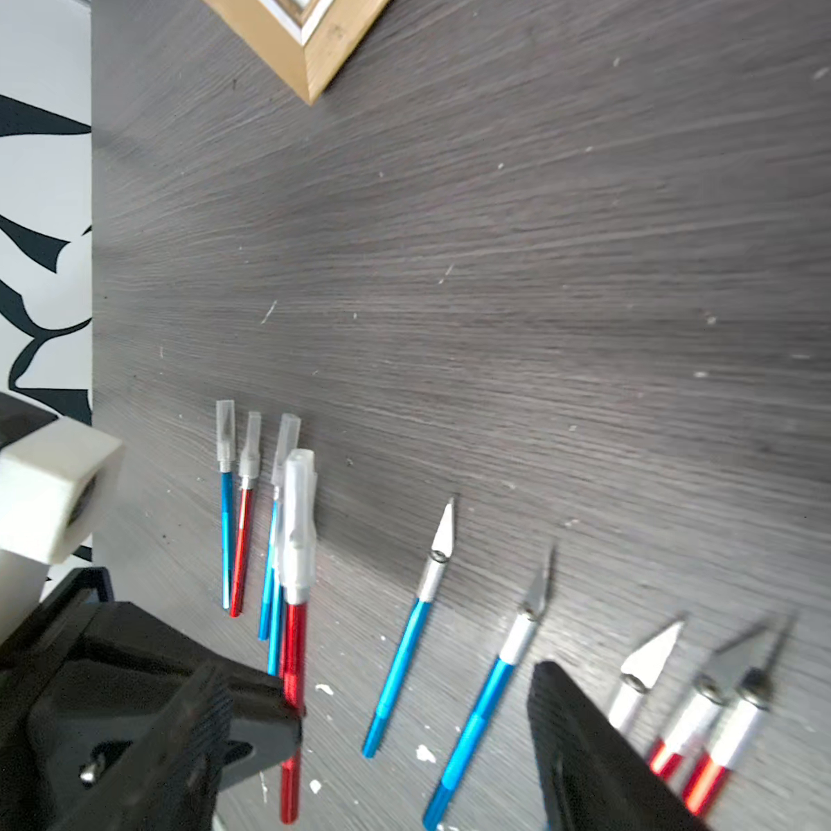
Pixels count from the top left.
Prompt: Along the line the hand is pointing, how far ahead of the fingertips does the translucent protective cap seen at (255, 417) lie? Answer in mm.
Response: 205 millimetres.

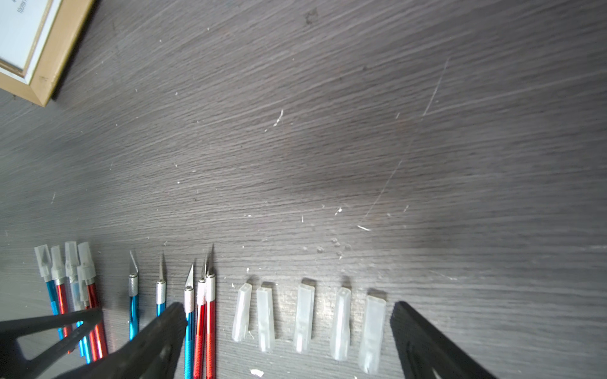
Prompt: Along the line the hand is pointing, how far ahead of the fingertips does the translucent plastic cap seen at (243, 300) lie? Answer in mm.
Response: 52 millimetres.

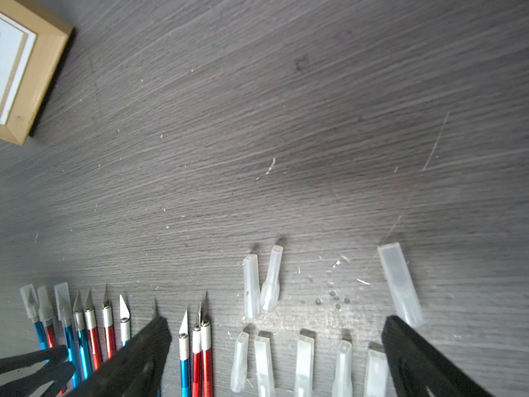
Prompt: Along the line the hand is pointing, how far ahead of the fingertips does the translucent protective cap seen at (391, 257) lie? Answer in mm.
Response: 36 millimetres.

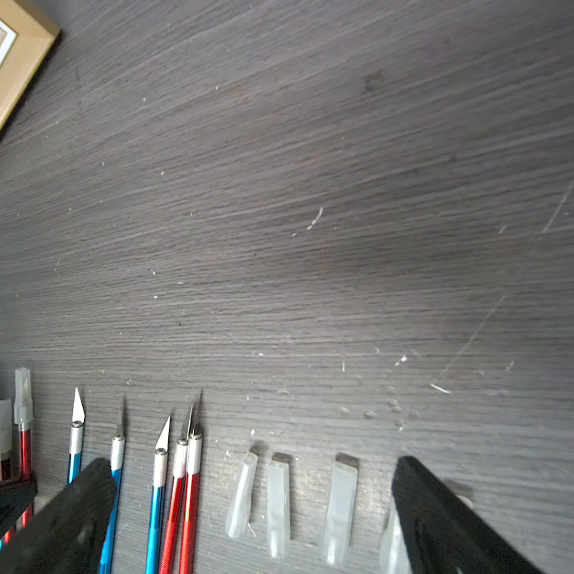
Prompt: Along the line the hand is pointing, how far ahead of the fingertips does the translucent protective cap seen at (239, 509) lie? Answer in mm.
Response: 45 millimetres.

